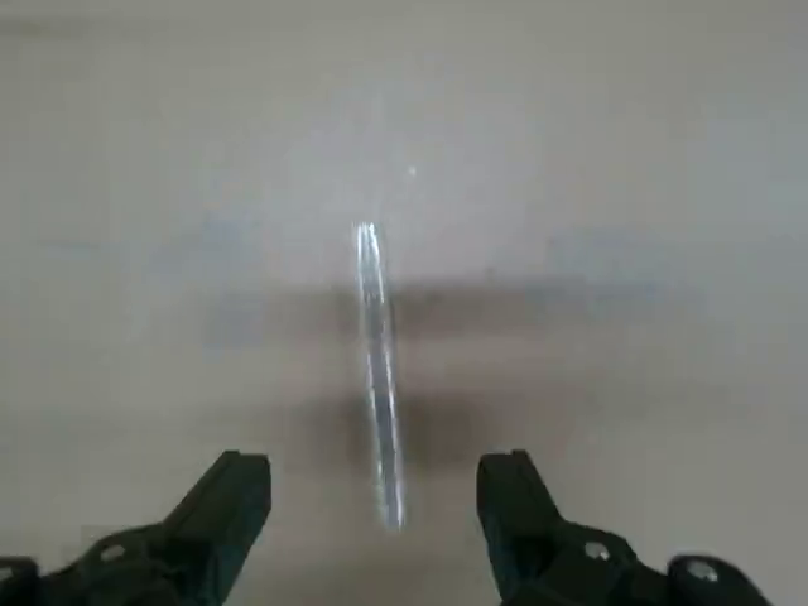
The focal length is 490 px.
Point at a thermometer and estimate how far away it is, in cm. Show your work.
Location: (379, 374)
Edges: (366, 223), (397, 528)
Apparent size = sqrt((397 - 366)**2 + (528 - 223)**2) = 307 px
Real size ~ 18.2 cm
Depth = focal length * real size / apparent size = 490 * 18.2 / 307 = 29.0 cm
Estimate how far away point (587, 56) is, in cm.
26.6
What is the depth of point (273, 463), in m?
0.288
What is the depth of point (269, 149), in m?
0.269
